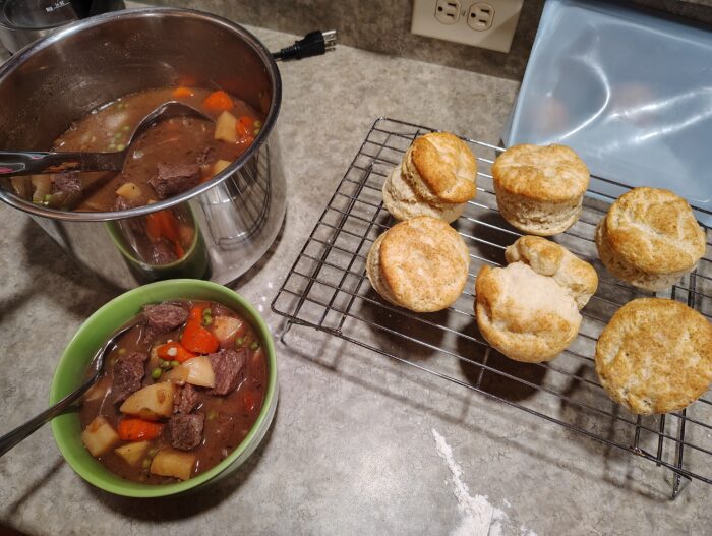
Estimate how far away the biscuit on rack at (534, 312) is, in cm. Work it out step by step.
Edges: (474, 315), (581, 315)
Real size: about 7.8 cm
Apparent size = 581 - 474 = 107 px
Focal length: about 510 px
Depth = focal length * real size / apparent size = 510 * 7.8 / 107 = 37.2 cm
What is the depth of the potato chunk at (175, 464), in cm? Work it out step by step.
Edges: (151, 460), (195, 468)
Real size: about 3.0 cm
Apparent size = sqrt((195 - 151)^2 + (468 - 460)^2) = 45 px
Depth = focal length * real size / apparent size = 510 * 3.0 / 45 = 34.0 cm
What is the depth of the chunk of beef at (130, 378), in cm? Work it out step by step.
Edges: (131, 353), (123, 401)
Real size: about 3.7 cm
Apparent size = sqrt((131 - 123)^2 + (401 - 353)^2) = 49 px
Depth = focal length * real size / apparent size = 510 * 3.7 / 49 = 38.5 cm
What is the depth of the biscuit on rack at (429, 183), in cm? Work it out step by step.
Edges: (382, 188), (476, 188)
Real size: about 8.0 cm
Apparent size = 476 - 382 = 94 px
Depth = focal length * real size / apparent size = 510 * 8.0 / 94 = 43.4 cm
